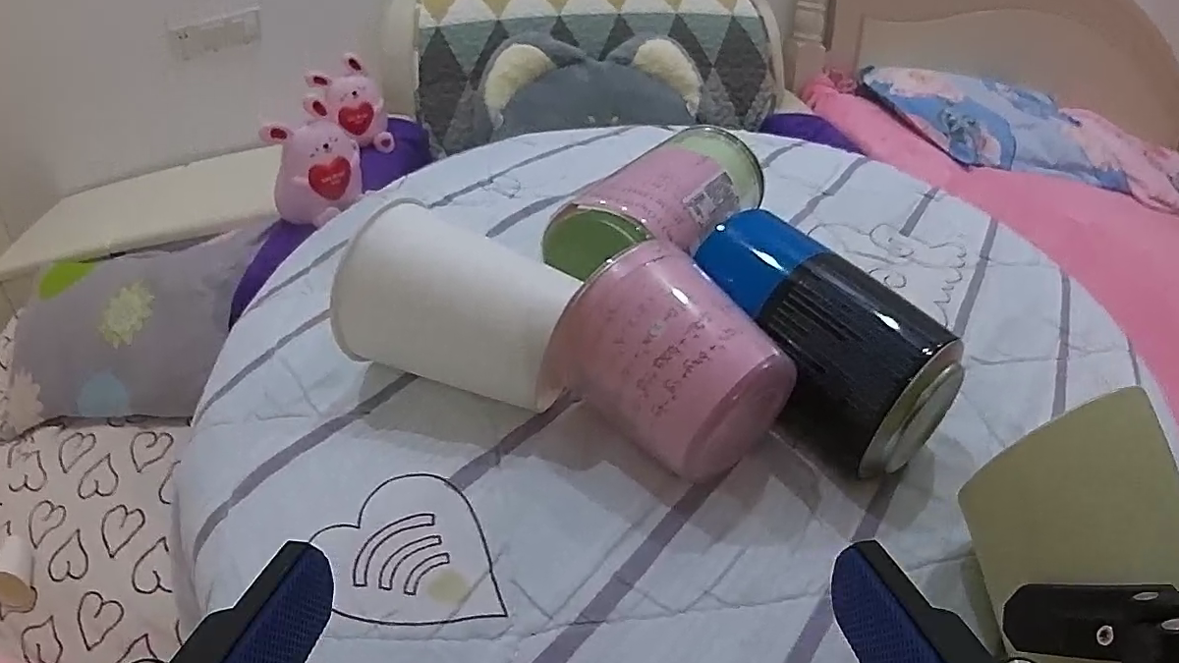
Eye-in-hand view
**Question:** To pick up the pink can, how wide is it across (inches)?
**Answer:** 3.3

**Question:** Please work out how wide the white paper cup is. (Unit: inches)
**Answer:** 2.3

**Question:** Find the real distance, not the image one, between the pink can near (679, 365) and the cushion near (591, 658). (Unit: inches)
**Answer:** 3.7

